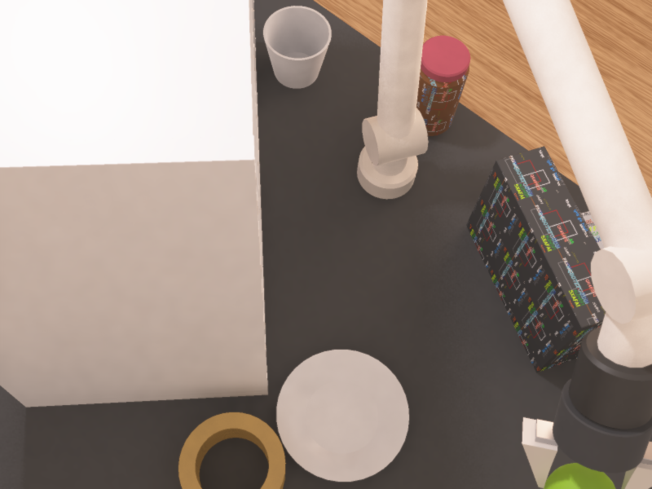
camera to the cup located at (x=297, y=41) distance pls
1: 61 centimeters
2: 368 centimeters
3: 111 centimeters
4: 202 centimeters
3
How far does the camera sit from the box located at (x=538, y=256)?
1: 85 centimeters
2: 140 centimeters
3: 230 centimeters
1
Checking: how far is the plate located at (x=342, y=415) from my camera right now?
1: 58 centimeters
2: 91 centimeters
3: 143 centimeters
2
What's the distance to the jar located at (x=442, y=81) from the camera position?
1: 280 centimeters
2: 165 centimeters
3: 57 centimeters
4: 97 centimeters
4
